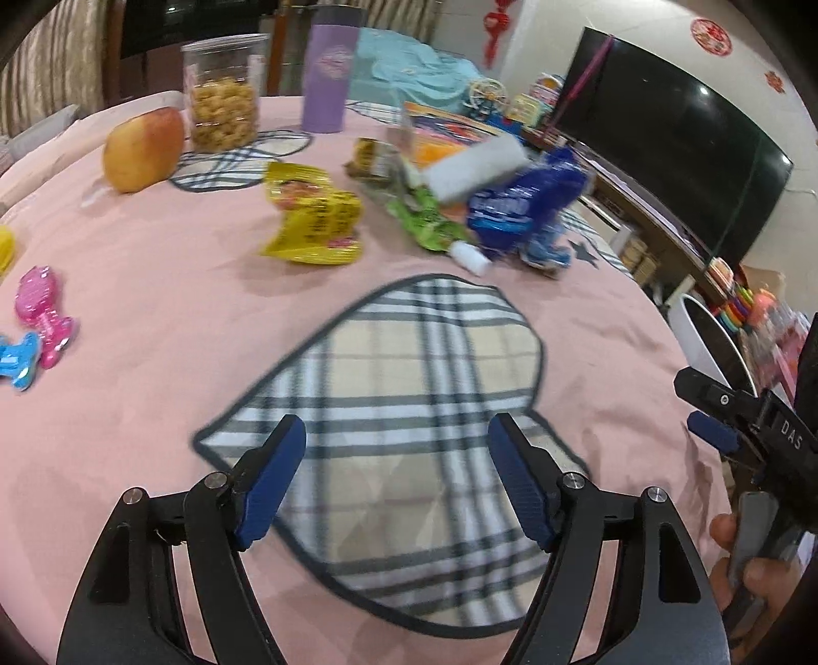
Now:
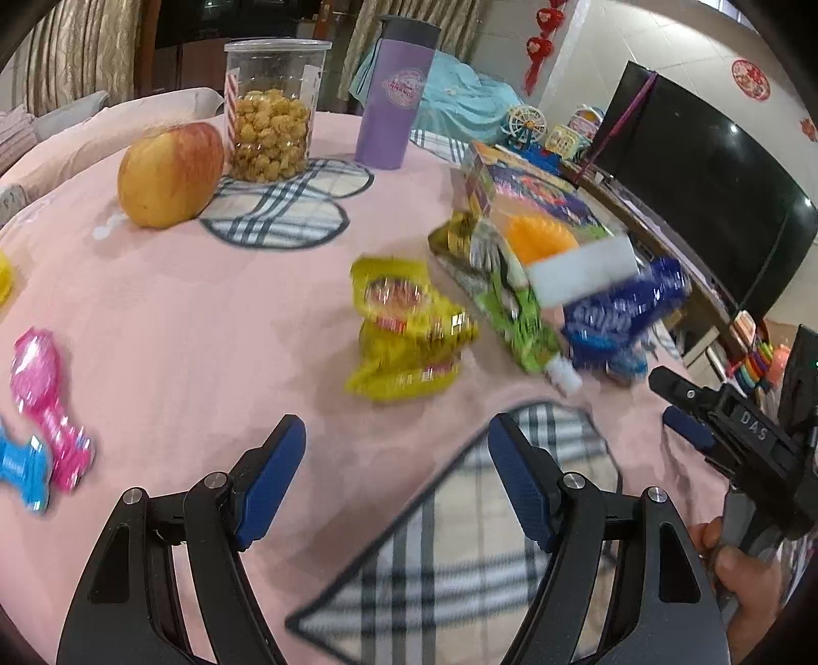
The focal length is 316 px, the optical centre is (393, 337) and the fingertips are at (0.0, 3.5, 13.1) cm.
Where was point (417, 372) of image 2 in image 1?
[321, 246]
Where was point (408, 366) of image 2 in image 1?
[310, 238]
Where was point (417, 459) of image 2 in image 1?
[316, 307]
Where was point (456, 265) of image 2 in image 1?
[368, 183]
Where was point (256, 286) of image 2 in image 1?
[206, 212]
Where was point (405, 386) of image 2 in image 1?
[306, 252]
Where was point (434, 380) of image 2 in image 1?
[332, 249]
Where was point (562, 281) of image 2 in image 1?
[453, 177]
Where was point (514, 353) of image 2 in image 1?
[414, 238]
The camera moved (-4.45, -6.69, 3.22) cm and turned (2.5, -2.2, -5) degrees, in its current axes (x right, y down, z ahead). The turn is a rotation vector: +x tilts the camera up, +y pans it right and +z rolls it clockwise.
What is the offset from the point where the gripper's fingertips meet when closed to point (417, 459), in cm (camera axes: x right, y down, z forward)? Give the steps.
In image 1: (316, 307)
Lens distortion: small
Corrected for the turn = (316, 307) rotated by (-2.5, 2.2, 5) degrees = (331, 315)
Parallax in y = 315 - 459 = -144 px
Pixels from centre = 315 - 337 = -22 px
Depth = (focal length * move down - pixels from centre * move ahead) / parallax = (316 * (-6.69) - (-22) * 3.22) / (-144) = (-2114.04 - (-70.84)) / (-144) = -2043.2 / (-144) = 14.2 cm
Right of the camera ~ 1.1 cm
Down from the camera ~ 5.8 cm
From the fingertips = (right, down, depth) - fingertips = (1.1, 5.8, 14.2) - (0.0, 3.5, 13.1) = (1.1, 2.3, 1.1) cm
Would closing now pinch that exact spot? no
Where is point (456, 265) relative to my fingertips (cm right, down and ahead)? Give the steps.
In image 1: (368, 183)
Lens distortion: too large to triangulate
Depth by eye ~ 20.6 cm
Right of the camera = (x - centre x) * depth / focal length = (456 - 393) * 20.6 / 316 = 4.1 cm
Down from the camera = (y - centre y) * depth / focal length = (265 - 337) * 20.6 / 316 = -4.7 cm
From the fingertips = (right, down, depth) - fingertips = (4.1, -4.7, 20.6) - (0.0, 3.5, 13.1) = (4.1, -8.2, 7.5) cm
Would closing now pinch that exact spot? no
